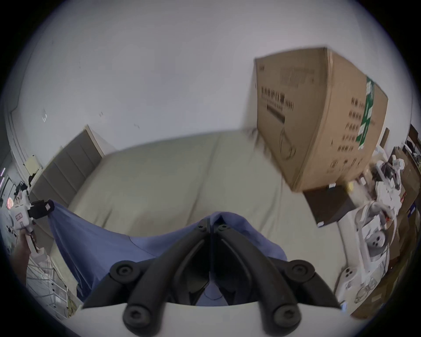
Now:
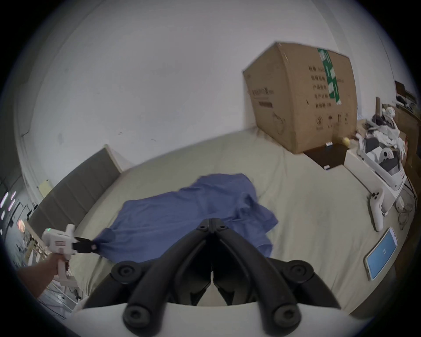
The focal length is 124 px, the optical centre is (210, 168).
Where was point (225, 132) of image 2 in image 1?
[220, 128]
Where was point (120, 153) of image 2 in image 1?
[102, 136]
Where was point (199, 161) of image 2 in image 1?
[182, 169]
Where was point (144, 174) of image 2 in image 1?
[124, 169]
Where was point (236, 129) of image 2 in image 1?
[232, 126]
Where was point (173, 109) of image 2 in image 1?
[161, 93]
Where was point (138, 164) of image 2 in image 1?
[120, 149]
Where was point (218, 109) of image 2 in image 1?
[216, 100]
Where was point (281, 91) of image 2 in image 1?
[305, 114]
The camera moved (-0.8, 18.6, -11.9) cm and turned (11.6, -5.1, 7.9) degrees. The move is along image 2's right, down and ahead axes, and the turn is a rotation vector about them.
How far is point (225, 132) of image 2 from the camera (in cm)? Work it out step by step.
In image 1: (220, 128)
Lens distortion: small
Corrected for the turn = (220, 128) rotated by (-11.6, 5.1, -7.9) degrees = (227, 152)
Parallax in y = 152 - 132 = 20 px
Pixels from centre = 152 - 168 = -16 px
Depth = (focal length * move down - pixels from centre * move ahead) / parallax = (124 * 18.6 - (-16) * (-11.9)) / 20 = (2306.4 - 190.4) / 20 = 2116 / 20 = 105.8 cm
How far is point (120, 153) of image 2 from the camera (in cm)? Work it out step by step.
In image 1: (102, 136)
Lens distortion: too large to triangulate
Depth by eye ≈ 113.0 cm
